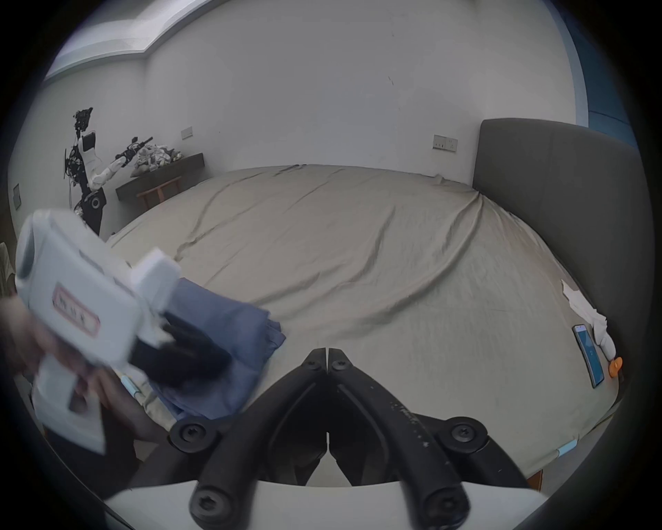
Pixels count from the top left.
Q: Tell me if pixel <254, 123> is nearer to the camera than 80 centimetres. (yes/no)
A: no
